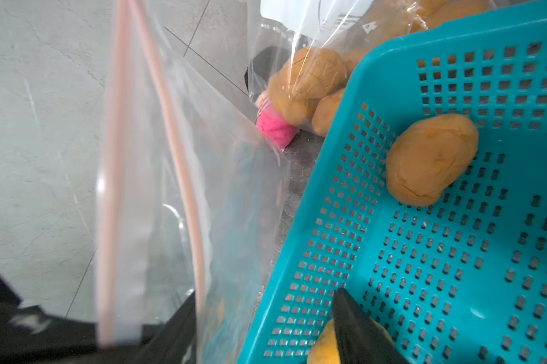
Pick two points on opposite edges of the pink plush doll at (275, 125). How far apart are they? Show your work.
Actual span ≈ 7.9 cm
Opposite edges: (259, 108), (290, 142)
Apparent span = √((290 - 259)² + (142 - 108)²) = 46 px
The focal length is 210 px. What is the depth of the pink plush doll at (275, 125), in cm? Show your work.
Distance from the camera = focal length × actual span / apparent span = 210 × 7.9 / 46 = 36.1 cm
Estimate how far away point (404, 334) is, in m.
0.200
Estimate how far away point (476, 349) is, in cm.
16.8
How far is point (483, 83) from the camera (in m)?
0.172
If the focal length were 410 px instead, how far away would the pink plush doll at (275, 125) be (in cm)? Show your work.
Distance from the camera = focal length × actual span / apparent span = 410 × 7.9 / 46 = 70.4 cm
